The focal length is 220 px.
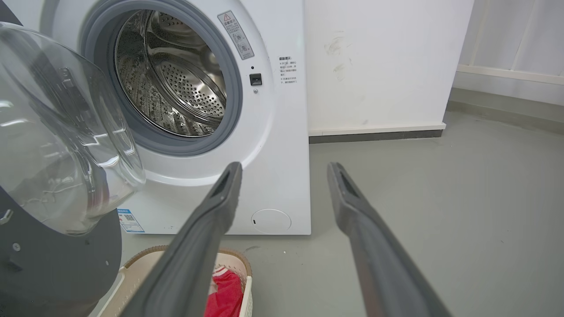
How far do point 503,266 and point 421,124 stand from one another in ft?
2.23

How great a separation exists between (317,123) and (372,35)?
1.411ft

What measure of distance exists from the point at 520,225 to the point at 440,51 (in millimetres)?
687

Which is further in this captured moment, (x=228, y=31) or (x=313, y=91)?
(x=313, y=91)

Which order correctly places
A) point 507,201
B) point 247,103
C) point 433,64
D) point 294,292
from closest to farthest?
point 247,103 → point 294,292 → point 507,201 → point 433,64

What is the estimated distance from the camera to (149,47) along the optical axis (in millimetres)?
764

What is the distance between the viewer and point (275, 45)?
1.221 feet

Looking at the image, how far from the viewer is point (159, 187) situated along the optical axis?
1.902 ft

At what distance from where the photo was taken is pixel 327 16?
2.728 ft

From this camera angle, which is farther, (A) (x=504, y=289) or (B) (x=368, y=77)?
(B) (x=368, y=77)

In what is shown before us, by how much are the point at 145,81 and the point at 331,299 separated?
0.88m

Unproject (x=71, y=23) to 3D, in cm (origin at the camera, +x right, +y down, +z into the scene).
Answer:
(-39.9, -25.5, 39.9)

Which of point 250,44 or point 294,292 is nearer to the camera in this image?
point 250,44

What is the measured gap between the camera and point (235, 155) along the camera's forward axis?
0.52 meters

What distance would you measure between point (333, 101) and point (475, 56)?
1.00 metres

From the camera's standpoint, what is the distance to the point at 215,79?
0.79 metres

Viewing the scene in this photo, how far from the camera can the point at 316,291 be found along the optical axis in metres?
0.54

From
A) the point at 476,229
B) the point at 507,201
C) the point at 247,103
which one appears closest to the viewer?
the point at 247,103

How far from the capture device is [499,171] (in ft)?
2.67

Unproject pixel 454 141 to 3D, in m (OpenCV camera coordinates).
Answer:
(0.838, -0.072, 1.021)

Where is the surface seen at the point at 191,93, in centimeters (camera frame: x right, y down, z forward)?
(-33.9, -24.0, 83.9)

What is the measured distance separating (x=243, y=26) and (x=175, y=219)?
0.55 metres

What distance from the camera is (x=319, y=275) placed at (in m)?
0.57
